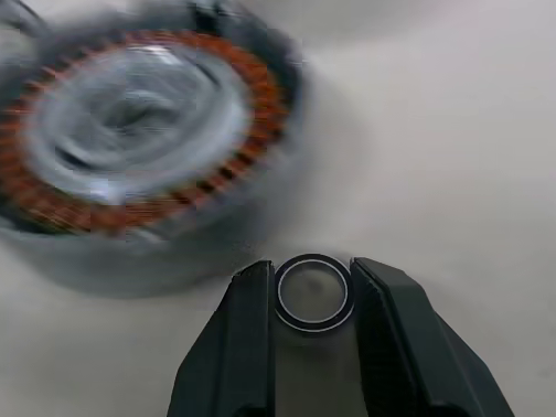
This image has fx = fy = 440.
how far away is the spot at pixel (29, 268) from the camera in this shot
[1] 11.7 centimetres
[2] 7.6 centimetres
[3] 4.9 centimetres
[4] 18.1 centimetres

[1]

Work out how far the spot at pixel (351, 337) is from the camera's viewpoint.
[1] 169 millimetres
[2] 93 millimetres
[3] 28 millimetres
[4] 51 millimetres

[2]

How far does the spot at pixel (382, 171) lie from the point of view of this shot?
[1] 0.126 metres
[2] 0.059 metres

[1]

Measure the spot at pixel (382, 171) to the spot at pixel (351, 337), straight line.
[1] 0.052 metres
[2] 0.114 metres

[1]

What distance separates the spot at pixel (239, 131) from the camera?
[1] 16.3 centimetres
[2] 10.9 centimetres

[2]

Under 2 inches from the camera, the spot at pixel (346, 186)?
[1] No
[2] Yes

[1]

